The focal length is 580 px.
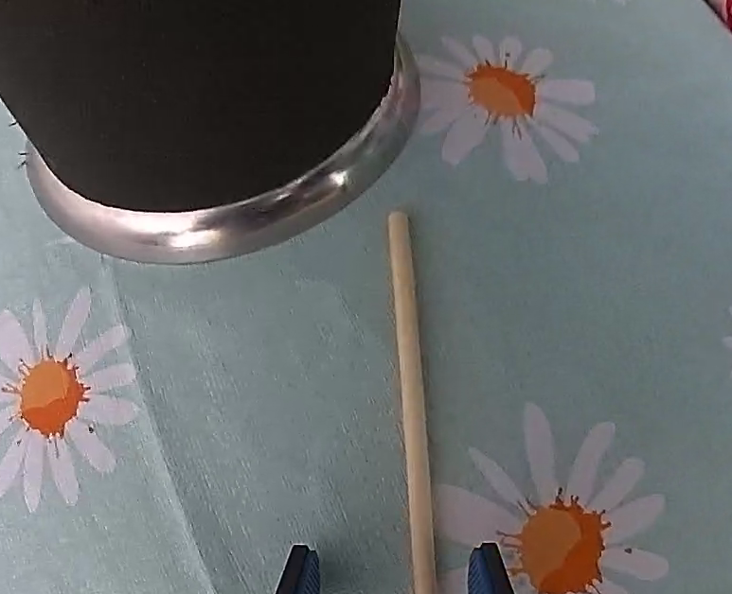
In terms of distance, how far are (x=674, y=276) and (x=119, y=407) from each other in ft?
0.511

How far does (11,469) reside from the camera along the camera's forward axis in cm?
12.7

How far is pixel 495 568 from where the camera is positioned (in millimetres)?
102

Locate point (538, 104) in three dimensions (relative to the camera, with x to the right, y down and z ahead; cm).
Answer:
(5.3, -6.3, 17.4)

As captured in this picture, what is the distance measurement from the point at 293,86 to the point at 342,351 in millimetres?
64

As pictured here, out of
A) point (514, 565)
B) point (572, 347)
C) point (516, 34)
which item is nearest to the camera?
point (514, 565)

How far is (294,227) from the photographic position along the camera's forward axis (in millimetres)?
152

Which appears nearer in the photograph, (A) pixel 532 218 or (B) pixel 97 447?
(B) pixel 97 447

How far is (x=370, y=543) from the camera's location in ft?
0.410

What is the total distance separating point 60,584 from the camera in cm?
11.7

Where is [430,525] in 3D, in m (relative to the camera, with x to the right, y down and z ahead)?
(0.015, 0.052, 0.126)

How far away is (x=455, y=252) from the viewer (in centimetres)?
15.3

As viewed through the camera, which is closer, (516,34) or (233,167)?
(233,167)

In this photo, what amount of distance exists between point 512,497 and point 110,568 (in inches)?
3.92

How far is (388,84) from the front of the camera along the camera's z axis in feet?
0.520

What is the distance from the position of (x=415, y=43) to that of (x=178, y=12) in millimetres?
112

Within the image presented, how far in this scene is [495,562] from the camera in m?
0.105

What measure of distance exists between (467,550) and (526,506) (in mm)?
18

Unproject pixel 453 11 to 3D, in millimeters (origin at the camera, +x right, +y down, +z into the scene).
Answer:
(29, -103, 189)

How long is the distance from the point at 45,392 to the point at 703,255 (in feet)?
0.626

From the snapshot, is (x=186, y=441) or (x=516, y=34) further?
(x=516, y=34)

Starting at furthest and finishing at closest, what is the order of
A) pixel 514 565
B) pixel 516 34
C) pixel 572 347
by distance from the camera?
pixel 516 34, pixel 572 347, pixel 514 565

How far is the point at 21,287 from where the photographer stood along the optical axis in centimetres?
14.6
